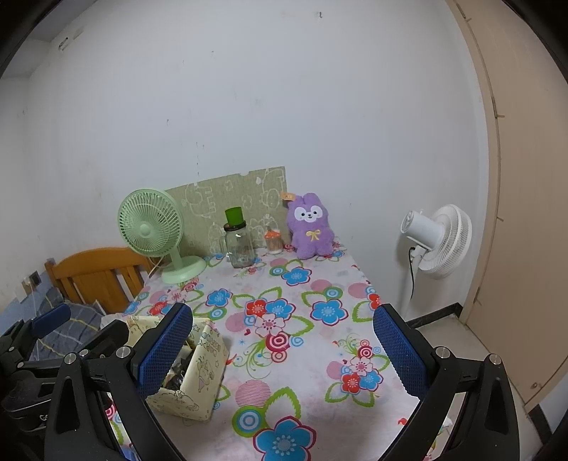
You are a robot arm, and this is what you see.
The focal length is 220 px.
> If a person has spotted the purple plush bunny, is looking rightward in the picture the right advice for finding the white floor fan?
yes
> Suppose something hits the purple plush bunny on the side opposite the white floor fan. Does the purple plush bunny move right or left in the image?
right
